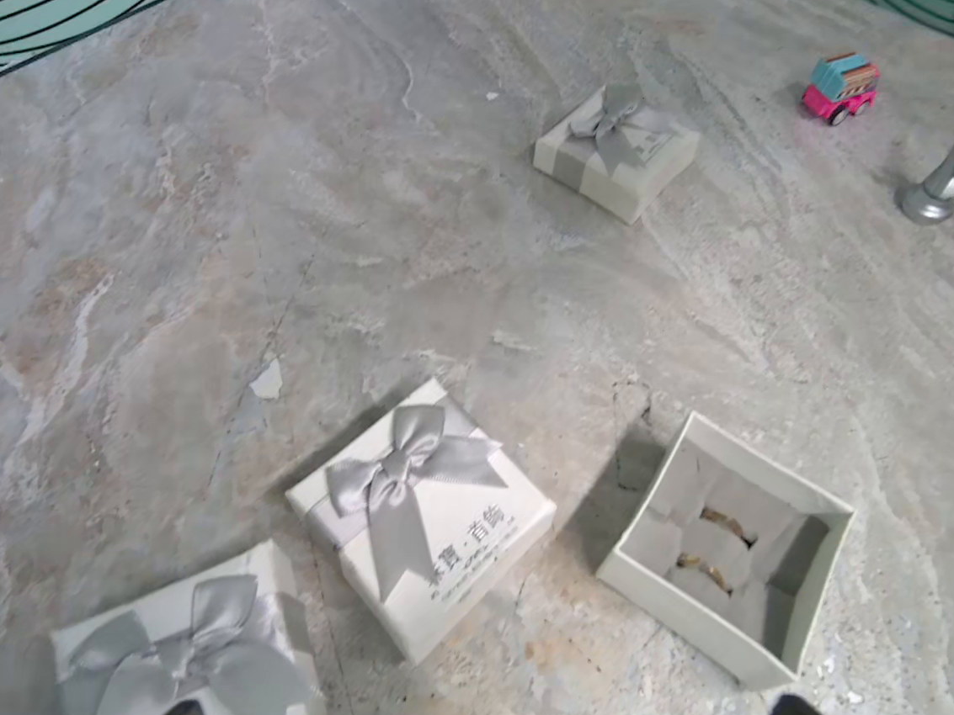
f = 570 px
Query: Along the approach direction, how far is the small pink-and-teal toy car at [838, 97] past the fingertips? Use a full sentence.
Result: The along-axis distance from the fingertips to the small pink-and-teal toy car at [838, 97] works out to 35.9 cm.
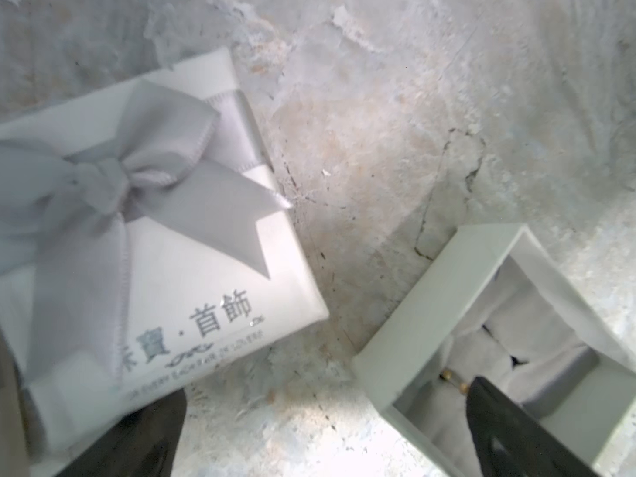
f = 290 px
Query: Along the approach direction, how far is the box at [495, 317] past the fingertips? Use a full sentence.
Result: The along-axis distance from the fingertips to the box at [495, 317] works out to 2.2 cm.
